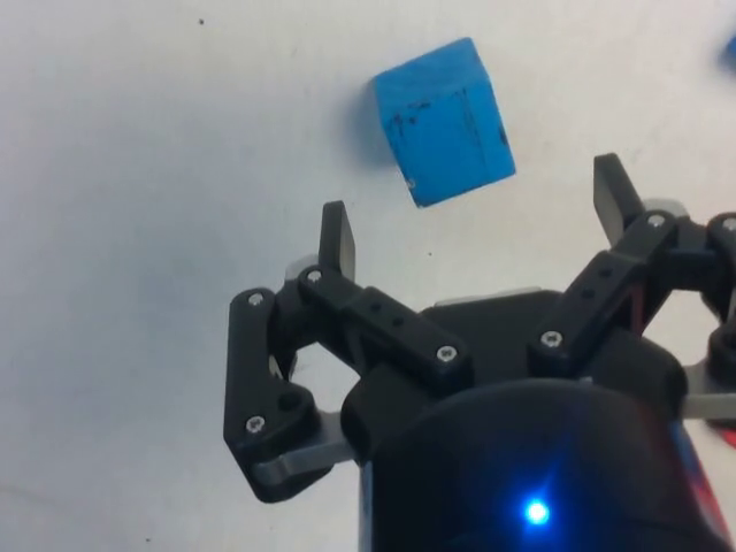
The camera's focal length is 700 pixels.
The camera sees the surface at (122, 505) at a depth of 53.0 centimetres.
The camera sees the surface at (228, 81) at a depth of 33.6 centimetres.
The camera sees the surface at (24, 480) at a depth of 50.7 centimetres.
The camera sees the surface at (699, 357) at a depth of 46.5 centimetres.
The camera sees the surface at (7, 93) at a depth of 33.5 centimetres.
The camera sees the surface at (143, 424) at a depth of 47.8 centimetres.
